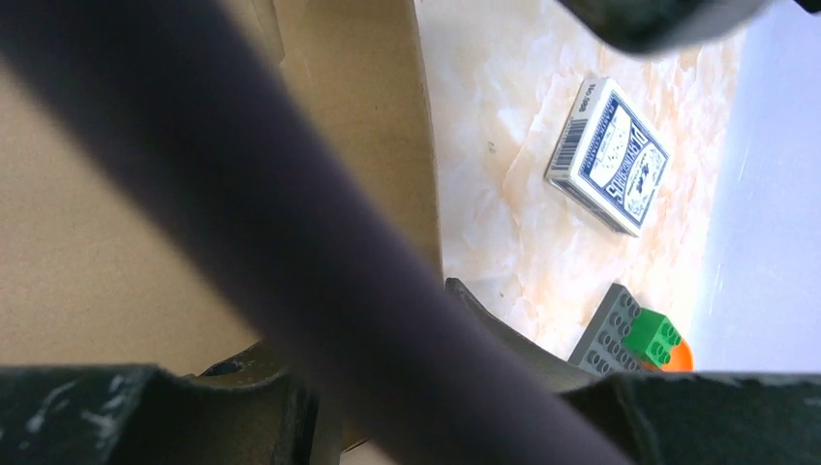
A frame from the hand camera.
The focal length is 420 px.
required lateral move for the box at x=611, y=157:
Right.
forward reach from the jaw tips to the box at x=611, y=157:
11.7 centimetres.
